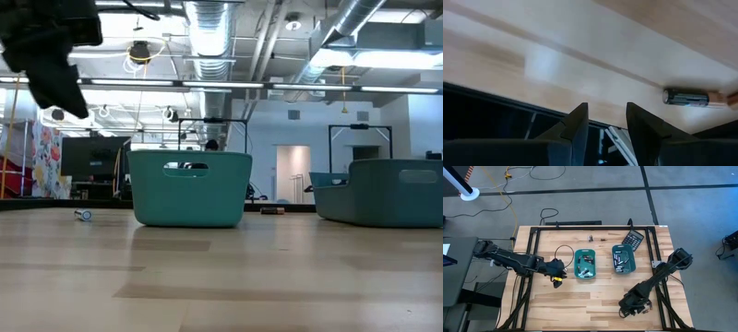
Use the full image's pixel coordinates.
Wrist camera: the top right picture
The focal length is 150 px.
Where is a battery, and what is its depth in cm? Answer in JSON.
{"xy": [687, 97], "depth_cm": 13.3}
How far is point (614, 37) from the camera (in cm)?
9.9
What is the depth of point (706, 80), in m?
0.124
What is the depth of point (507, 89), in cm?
17.1
